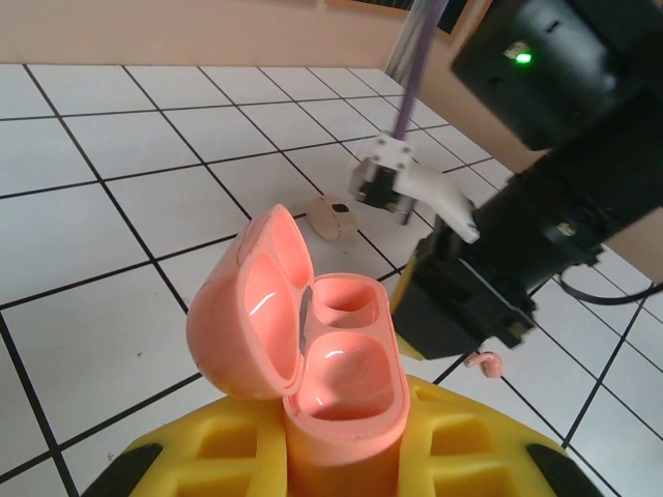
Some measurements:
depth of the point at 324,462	6.4 centimeters.
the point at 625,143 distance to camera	18.4 centimeters.
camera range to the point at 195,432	6.6 centimeters.
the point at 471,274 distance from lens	20.6 centimeters.
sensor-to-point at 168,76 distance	51.2 centimeters.
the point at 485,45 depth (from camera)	17.1 centimeters.
